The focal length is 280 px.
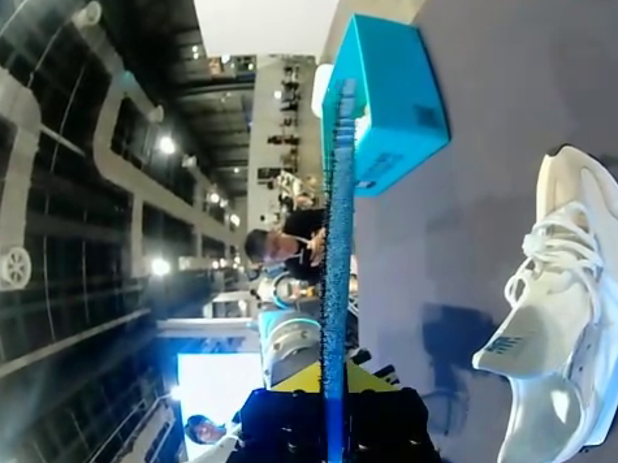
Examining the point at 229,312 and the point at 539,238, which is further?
the point at 229,312

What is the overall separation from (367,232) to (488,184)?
51.7 cm

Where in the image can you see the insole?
(337, 268)

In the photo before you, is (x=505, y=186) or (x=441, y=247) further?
(x=441, y=247)

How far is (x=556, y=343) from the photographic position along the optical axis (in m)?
0.091

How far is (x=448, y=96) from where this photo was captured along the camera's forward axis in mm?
380

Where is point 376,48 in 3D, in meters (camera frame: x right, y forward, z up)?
(0.109, 0.399, 0.330)

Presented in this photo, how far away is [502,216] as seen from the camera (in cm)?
28.5

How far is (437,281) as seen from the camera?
43.9cm

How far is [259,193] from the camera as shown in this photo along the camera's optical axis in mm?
7255

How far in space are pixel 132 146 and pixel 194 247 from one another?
3362 millimetres

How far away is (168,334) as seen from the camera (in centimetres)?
591.1

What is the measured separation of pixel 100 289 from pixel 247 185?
15.459 ft

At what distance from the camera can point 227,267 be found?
7.206 meters

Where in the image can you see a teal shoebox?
[390,113]

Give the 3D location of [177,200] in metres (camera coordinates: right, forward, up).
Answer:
(-3.810, 7.284, 0.959)

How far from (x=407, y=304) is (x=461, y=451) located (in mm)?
334

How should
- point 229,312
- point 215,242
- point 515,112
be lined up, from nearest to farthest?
point 515,112, point 229,312, point 215,242

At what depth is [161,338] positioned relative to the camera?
6051 mm

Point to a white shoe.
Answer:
[571,321]
